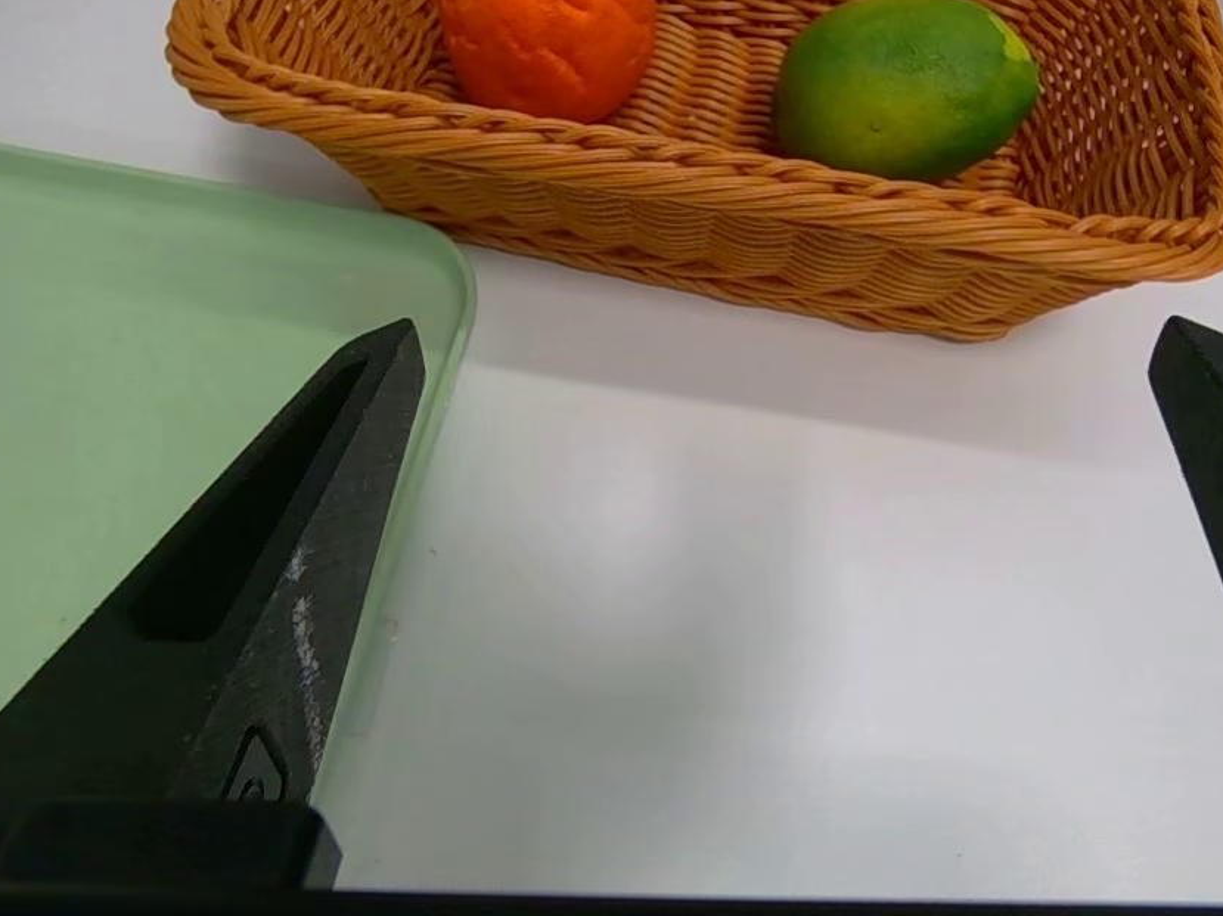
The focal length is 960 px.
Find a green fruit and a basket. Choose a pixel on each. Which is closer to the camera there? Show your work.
Green fruit: pixel (906, 92), depth ≈ 29.9 cm
Basket: pixel (657, 195), depth ≈ 24.8 cm
Depths: 24.8 < 29.9
Answer: basket
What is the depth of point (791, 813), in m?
0.25
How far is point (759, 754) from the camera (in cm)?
25.4
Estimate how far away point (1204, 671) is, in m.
0.28
